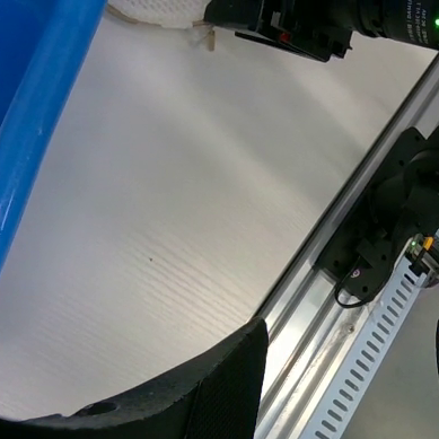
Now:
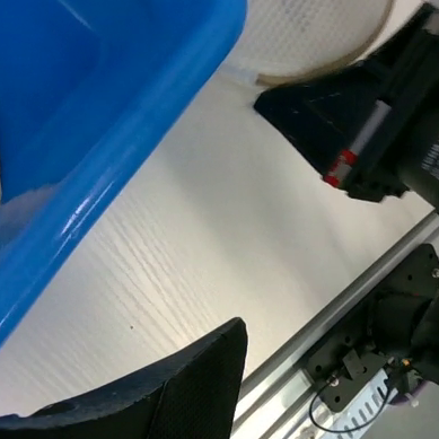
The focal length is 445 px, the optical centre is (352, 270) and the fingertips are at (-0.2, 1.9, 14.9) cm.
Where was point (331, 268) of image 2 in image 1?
[320, 170]
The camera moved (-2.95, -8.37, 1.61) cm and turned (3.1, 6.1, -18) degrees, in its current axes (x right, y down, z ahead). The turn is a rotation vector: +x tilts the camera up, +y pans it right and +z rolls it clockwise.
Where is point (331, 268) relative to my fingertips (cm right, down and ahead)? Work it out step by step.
In image 1: (320, 170)
Lens distortion: small
Corrected for the turn = (320, 170) rotated by (-3.1, -6.1, 18) degrees = (302, 181)
Parallax in y = 181 − 268 = -87 px
Pixels from centre = 181 − 270 = -89 px
Depth = (focal length × move down − pixels from centre × move ahead) ÷ parallax = (445 × (-8.37) − (-89) × 1.61) ÷ (-87) = (-3724.65 − (-143.29)) ÷ (-87) = -3581.36 ÷ (-87) = 41.2 cm
Right of the camera = (x − centre x) × depth ÷ focal length = (331 − 352) × 41.2 ÷ 445 = -1.9 cm
Down from the camera = (y − centre y) × depth ÷ focal length = (268 − 270) × 41.2 ÷ 445 = -0.2 cm
From the fingertips = (right, down, depth) − fingertips = (-1.9, -0.2, 41.2) − (-0.2, 1.9, 14.9) = (-1.7, -2.1, 26.3) cm
Between the fingers? no
